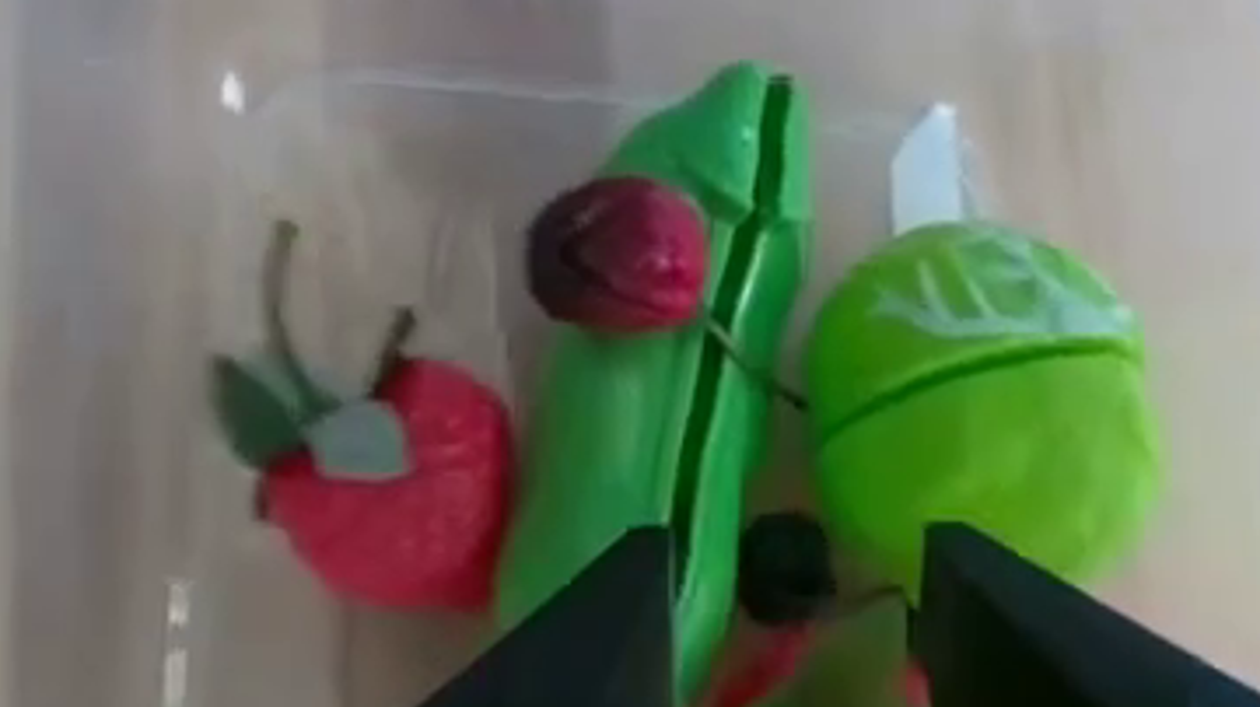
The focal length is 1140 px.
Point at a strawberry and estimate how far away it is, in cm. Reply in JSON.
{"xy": [383, 495], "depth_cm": 13.5}
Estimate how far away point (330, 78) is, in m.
0.169
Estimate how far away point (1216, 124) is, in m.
0.199
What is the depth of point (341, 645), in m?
0.159
